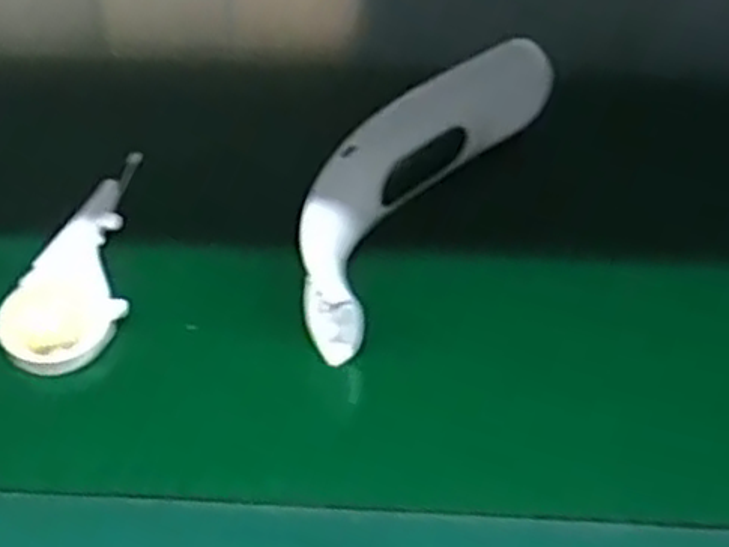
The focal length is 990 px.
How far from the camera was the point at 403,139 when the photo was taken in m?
0.450

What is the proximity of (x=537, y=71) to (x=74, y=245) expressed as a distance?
24.2 centimetres

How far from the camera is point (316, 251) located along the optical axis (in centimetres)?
40.4

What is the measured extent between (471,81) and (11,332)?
0.775 ft

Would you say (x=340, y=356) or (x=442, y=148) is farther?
(x=442, y=148)

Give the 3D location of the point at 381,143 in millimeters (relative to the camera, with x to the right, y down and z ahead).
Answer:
(7, -59, 444)

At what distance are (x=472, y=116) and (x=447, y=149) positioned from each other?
0.066 ft

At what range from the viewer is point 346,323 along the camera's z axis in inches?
16.23

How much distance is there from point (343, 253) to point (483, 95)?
0.357ft

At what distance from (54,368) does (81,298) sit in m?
0.036

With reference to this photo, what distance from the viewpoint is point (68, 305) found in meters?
0.427

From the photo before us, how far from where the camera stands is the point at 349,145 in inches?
17.35

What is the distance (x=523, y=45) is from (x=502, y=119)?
37mm

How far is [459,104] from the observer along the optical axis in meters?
0.466

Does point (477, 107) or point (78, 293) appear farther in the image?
point (477, 107)

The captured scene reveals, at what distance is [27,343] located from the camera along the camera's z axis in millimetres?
417

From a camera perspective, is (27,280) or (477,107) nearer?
(27,280)

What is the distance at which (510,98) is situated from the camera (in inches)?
19.42

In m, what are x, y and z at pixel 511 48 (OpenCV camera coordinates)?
(0.072, -0.110, 0.483)

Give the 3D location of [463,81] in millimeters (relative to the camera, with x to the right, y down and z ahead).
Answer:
(46, -90, 462)

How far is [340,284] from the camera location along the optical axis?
394 millimetres
